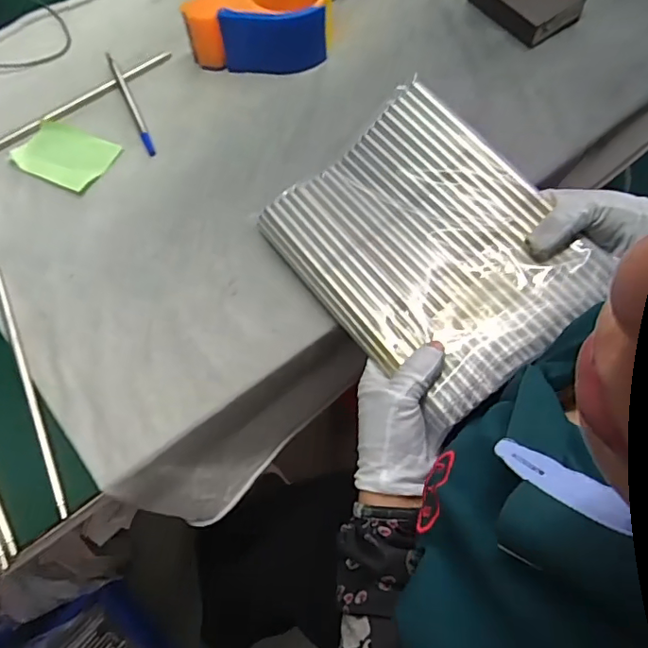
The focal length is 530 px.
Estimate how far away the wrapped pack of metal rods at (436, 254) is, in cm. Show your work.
Edges: (349, 147), (537, 355)
Real size across the line of sight ≈ 21.4 cm
Apparent size = √((537 - 349)² + (355 - 147)²) = 280 px
Depth = focal length · real size / apparent size = 530 · 21.4 / 280 = 40.5 cm
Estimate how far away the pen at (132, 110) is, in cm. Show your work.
Edges: (107, 52), (154, 155)
Real size across the line of sight ≈ 11.0 cm
Apparent size = √((154 - 107)² + (155 - 52)²) = 113 px
Depth = focal length · real size / apparent size = 530 · 11.0 / 113 = 51.6 cm
